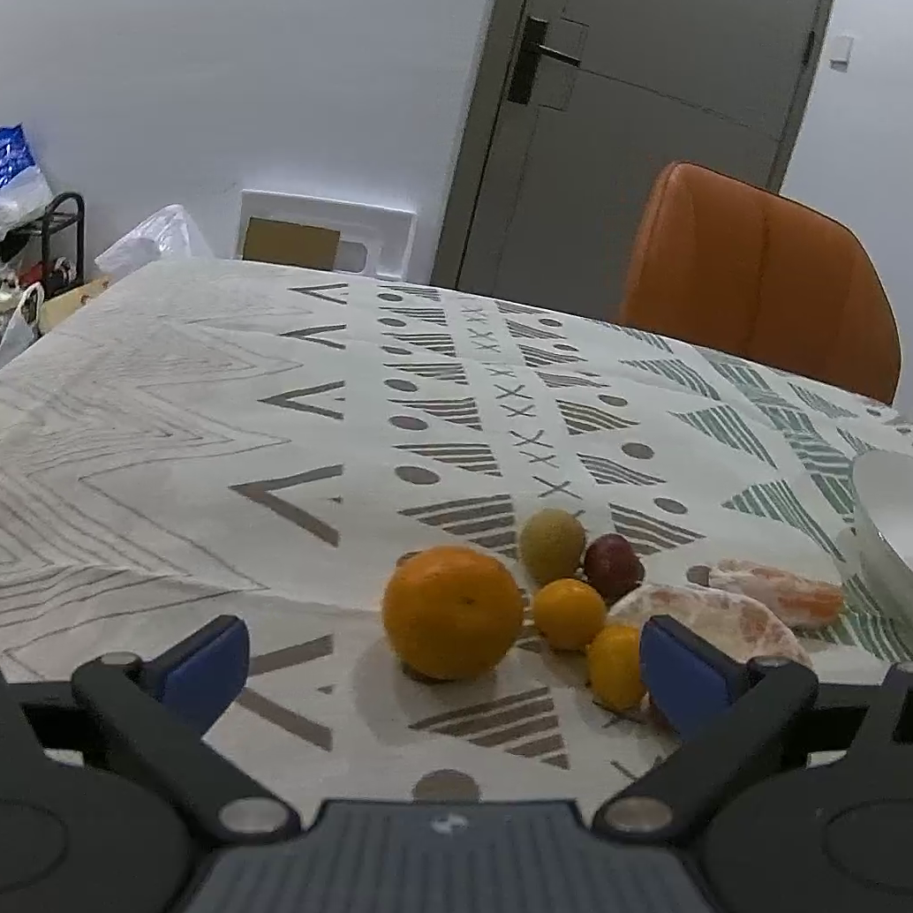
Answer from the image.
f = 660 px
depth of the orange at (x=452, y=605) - 18.5cm
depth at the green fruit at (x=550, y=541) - 24.2cm
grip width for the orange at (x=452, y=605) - 4.2cm
